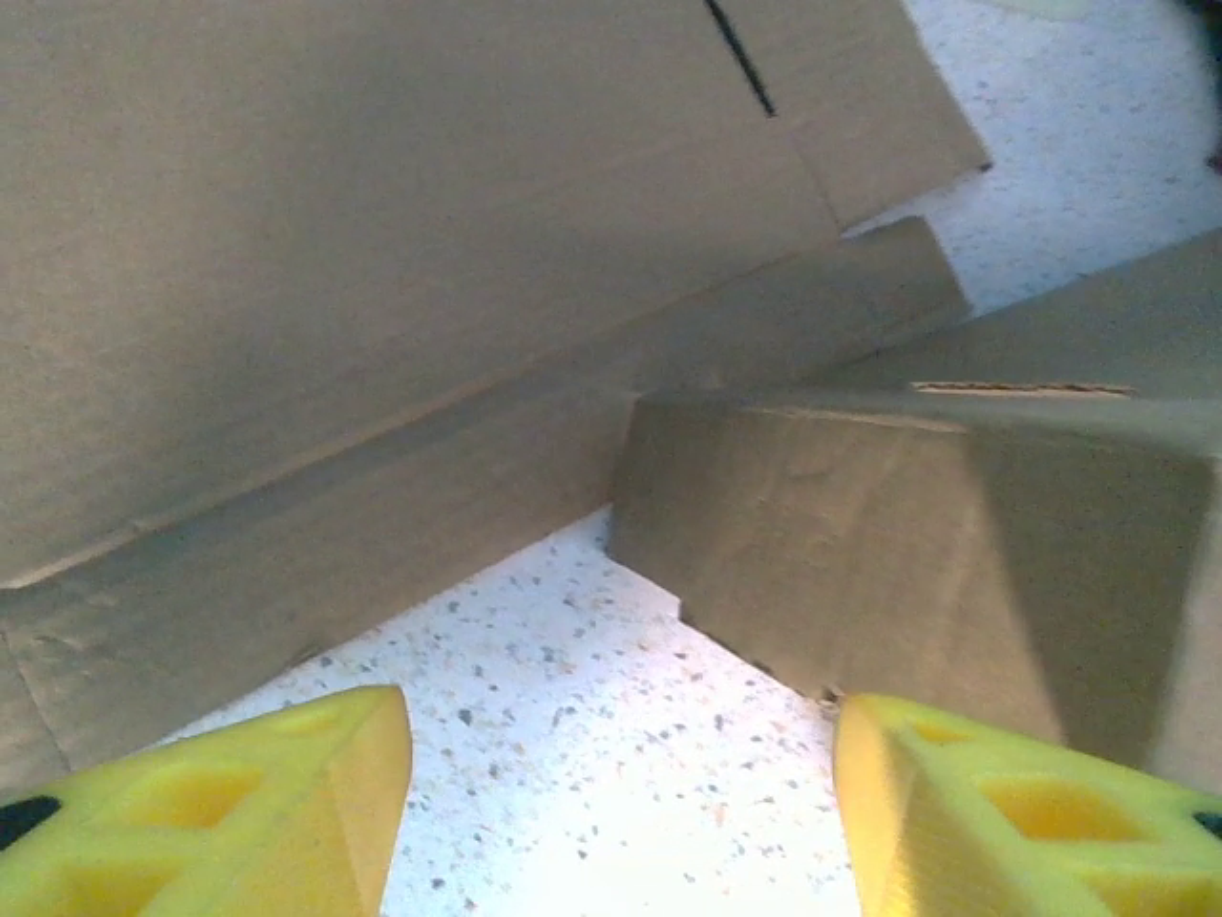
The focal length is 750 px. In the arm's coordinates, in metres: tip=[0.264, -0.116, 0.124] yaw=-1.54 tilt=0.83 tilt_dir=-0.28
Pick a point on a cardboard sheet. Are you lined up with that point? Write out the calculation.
Cardboard sheet: at (159, 631)
Going straight down, the gripper lands at: (484, 709)
Gap right in the image ≈ -0.081 m
Gap up in the image ≈ 0.016 m
Image right, in the arm's axes = (cos(yaw), sin(yaw)) = (cos(-1.54), sin(-1.54)) = (0.031, -1.000)
Image up, in the arm's axes = (-sin(yaw), cos(yaw)) = (1.000, 0.031)
Move = gap right * image right + gap up * image up = -0.081 * (0.031, -1.000) + 0.016 * (1.000, 0.031) = (0.013, 0.081) m
Goal = tip + move = (0.264, -0.116) + (0.013, 0.081) = (0.277, -0.035) m
Length of the move = sqrt(0.013^2 + 0.081^2) = 0.082 m
Lined up (within 0.02 m)? 0.082 >= 0.02, so no
